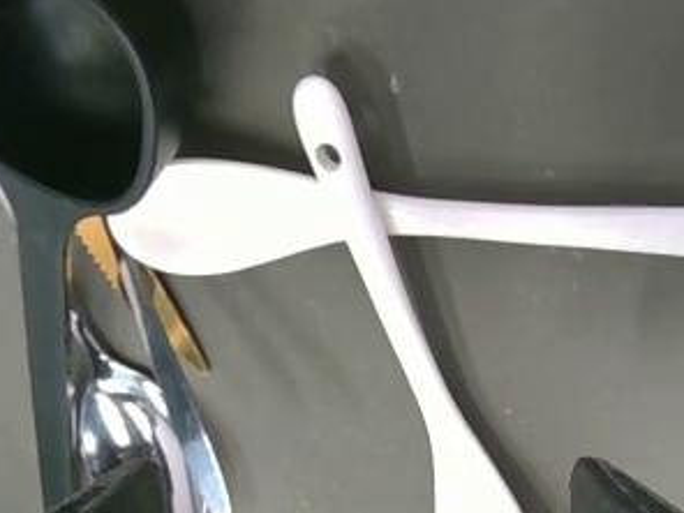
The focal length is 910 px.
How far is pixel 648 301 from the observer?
0.526 ft

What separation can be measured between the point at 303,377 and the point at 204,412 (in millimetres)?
33

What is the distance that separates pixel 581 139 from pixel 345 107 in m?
0.042

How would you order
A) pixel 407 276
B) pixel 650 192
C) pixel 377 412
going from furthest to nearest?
pixel 377 412, pixel 407 276, pixel 650 192

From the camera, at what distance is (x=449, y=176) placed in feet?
0.535

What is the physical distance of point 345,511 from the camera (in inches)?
8.65

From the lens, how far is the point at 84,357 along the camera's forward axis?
0.218 meters

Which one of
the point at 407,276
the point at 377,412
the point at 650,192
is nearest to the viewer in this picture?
the point at 650,192

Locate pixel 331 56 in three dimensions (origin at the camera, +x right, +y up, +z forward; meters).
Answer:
(-0.002, 0.034, 0.160)

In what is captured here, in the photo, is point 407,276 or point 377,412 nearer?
point 407,276

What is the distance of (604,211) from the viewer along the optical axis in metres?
0.151

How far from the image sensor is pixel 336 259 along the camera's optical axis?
7.16 inches

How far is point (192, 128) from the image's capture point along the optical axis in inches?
7.05

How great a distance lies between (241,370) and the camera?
20.8cm

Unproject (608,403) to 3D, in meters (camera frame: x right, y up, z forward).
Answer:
(0.053, -0.029, 0.174)

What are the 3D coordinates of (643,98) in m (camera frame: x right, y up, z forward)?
(0.048, 0.025, 0.143)

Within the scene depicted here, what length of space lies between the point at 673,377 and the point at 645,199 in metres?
0.037

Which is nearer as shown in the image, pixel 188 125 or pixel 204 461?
pixel 188 125

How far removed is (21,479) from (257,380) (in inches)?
4.06

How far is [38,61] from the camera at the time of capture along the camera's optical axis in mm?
166

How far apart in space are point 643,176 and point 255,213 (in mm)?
71

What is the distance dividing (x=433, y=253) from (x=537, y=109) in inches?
1.39

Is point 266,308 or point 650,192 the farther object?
point 266,308
